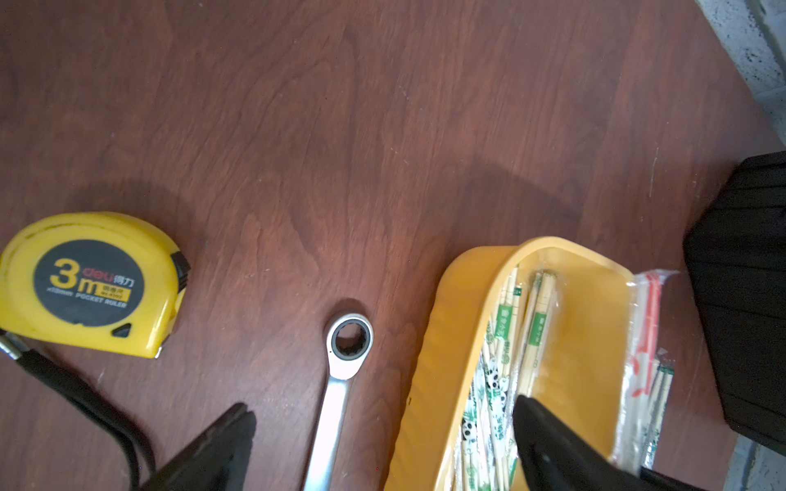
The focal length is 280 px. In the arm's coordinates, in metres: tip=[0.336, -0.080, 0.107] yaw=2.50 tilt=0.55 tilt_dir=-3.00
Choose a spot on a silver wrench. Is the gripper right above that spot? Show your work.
Silver wrench: pixel (345, 359)
Spot straight below the gripper: (335, 323)
Offset right in the picture ~ 0.006 m
Offset up in the picture ~ -0.022 m
Picture right, in the arm's axes = (cos(yaw), sin(yaw)) = (cos(2.50), sin(2.50)) = (-0.801, 0.598)
Picture up, in the arm's axes = (-sin(yaw), cos(yaw)) = (-0.598, -0.801)
Move = offset right * picture right + offset up * picture up = 0.006 * (-0.801, 0.598) + (-0.022) * (-0.598, -0.801) = (0.008, 0.021) m
Target = tip + move = (0.336, -0.080) + (0.008, 0.021) = (0.344, -0.059) m
Distance to move = sqrt(0.008**2 + 0.021**2) = 0.022 m
Lined up (within 0.02 m)? 0.022 >= 0.02, so no
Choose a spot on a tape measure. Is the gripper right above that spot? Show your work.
Tape measure: pixel (94, 271)
Spot straight below the gripper: (335, 323)
Offset right in the picture ~ -0.102 m
Offset up in the picture ~ 0.040 m
Picture right, in the arm's axes = (cos(yaw), sin(yaw)) = (cos(2.50), sin(2.50)) = (-0.801, 0.598)
Picture up, in the arm's axes = (-sin(yaw), cos(yaw)) = (-0.598, -0.801)
Move = offset right * picture right + offset up * picture up = -0.102 * (-0.801, 0.598) + 0.040 * (-0.598, -0.801) = (0.058, -0.093) m
Target = tip + move = (0.336, -0.080) + (0.058, -0.093) = (0.394, -0.173) m
Distance to move = sqrt(0.058**2 + (-0.093)**2) = 0.110 m
Lined up (within 0.02 m)? 0.110 >= 0.02, so no
